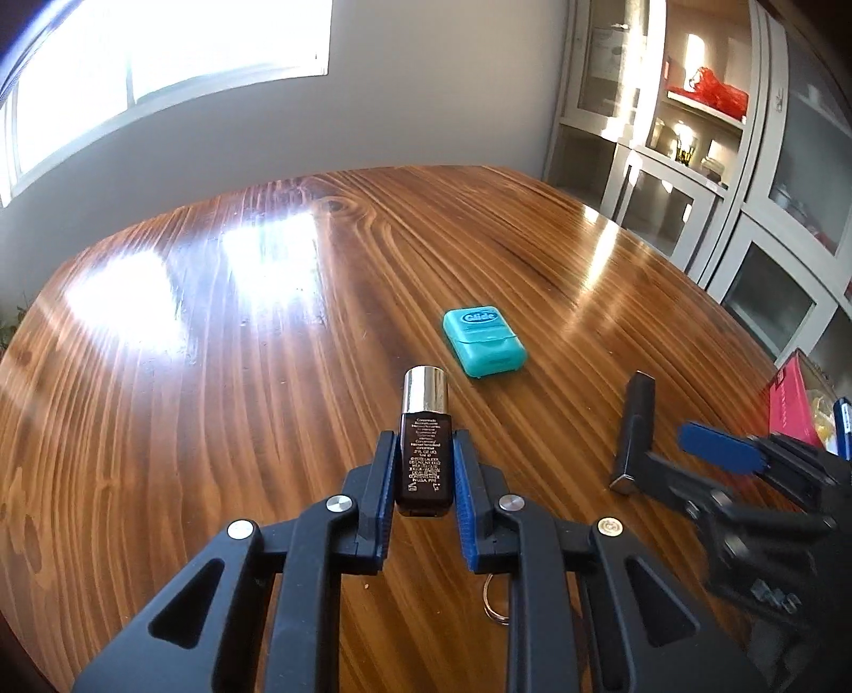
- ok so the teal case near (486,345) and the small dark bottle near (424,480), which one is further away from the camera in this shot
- The teal case
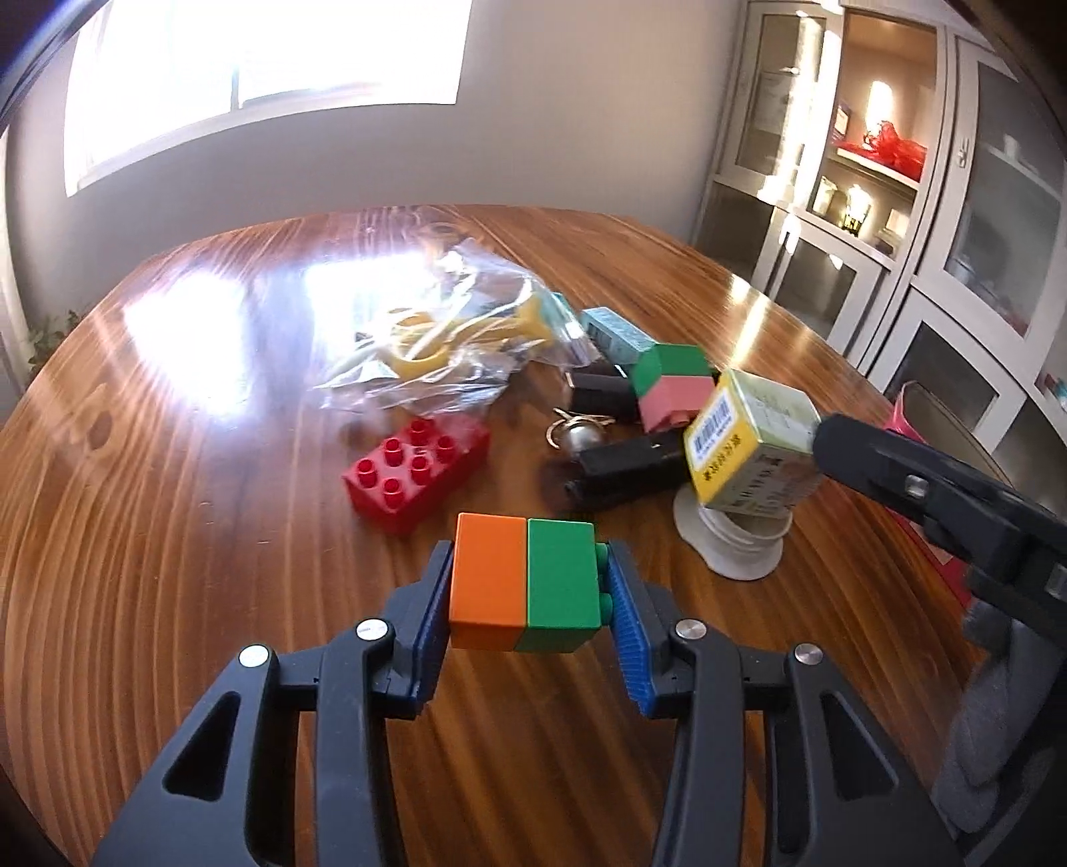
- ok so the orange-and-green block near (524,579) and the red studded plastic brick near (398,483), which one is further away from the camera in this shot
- The red studded plastic brick
